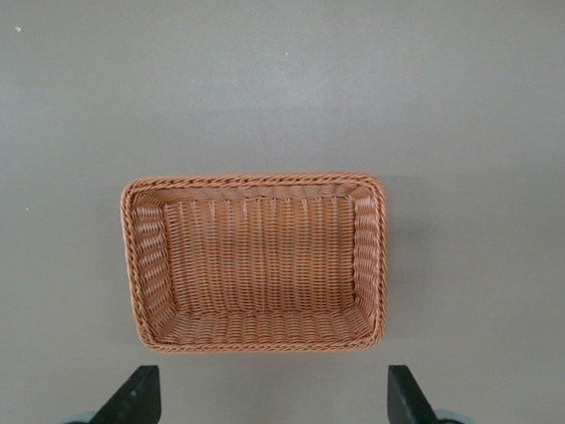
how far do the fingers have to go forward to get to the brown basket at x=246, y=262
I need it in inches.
About 15.6 inches.
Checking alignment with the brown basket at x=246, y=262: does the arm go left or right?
Going by the photo, left.
